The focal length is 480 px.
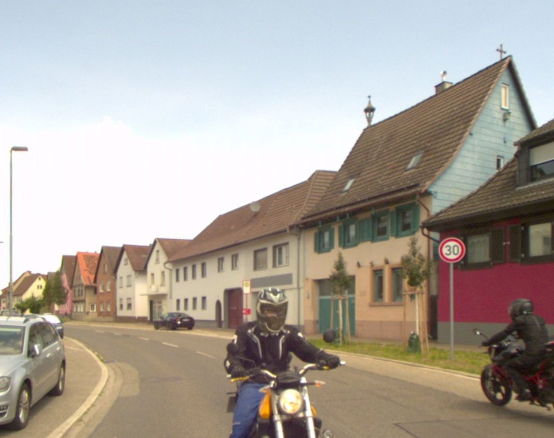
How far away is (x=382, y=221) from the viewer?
22.9 m

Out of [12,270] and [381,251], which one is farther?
[381,251]

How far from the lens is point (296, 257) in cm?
2759

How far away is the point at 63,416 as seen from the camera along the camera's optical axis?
6.96 m

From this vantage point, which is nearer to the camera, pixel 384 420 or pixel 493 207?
pixel 384 420

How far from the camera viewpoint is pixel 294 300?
2740 cm

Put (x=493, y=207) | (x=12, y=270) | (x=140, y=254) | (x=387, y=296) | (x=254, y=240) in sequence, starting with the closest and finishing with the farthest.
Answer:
(x=493, y=207) → (x=12, y=270) → (x=387, y=296) → (x=254, y=240) → (x=140, y=254)

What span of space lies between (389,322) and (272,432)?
1872 cm

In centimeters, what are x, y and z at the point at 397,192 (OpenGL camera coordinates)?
(468, 89, -2092)

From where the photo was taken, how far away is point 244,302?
3273 cm

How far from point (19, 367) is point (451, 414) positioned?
6298 mm

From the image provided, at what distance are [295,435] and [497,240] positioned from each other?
15698 millimetres

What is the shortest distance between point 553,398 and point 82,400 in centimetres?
745

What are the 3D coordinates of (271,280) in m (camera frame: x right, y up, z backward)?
(-0.51, -3.83, -29.69)

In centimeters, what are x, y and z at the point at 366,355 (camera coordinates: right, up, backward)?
(268, -422, -1472)

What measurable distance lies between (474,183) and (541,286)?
6.73 metres

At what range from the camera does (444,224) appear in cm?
1799

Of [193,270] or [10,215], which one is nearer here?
[10,215]

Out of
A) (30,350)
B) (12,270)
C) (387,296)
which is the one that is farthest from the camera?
(387,296)

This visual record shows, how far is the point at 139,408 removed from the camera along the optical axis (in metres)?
7.75

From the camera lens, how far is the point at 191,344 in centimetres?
2143

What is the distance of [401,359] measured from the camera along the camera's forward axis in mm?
13772

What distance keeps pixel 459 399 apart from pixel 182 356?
10.8 m
